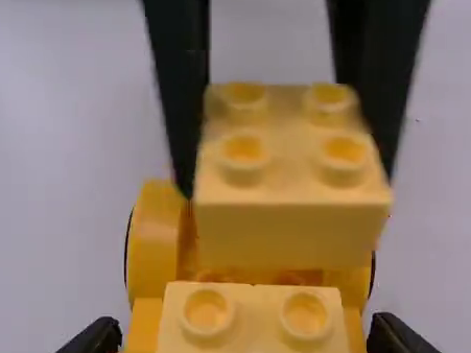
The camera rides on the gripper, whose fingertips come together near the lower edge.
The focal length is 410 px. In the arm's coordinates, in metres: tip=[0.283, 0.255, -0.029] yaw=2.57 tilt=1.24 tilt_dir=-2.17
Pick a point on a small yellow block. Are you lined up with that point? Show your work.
Small yellow block: pixel (292, 179)
Spot straight below the gripper: (249, 338)
Offset right in the image ~ 0.005 m
Offset up in the image ~ 0.011 m
Image right, in the arm's axes = (cos(yaw), sin(yaw)) = (cos(2.57), sin(2.57)) = (-0.841, 0.541)
Image up, in the arm's axes = (-sin(yaw), cos(yaw)) = (-0.541, -0.841)
Move = offset right * image right + offset up * image up = 0.005 * (-0.841, 0.541) + 0.011 * (-0.541, -0.841) = (-0.010, -0.007) m
Target = tip + move = (0.283, 0.255) + (-0.010, -0.007) = (0.273, 0.248) m
Length of the move = sqrt((-0.010)**2 + (-0.007)**2) = 0.012 m
Lined up (within 0.02 m)? 0.012 < 0.02, so yes
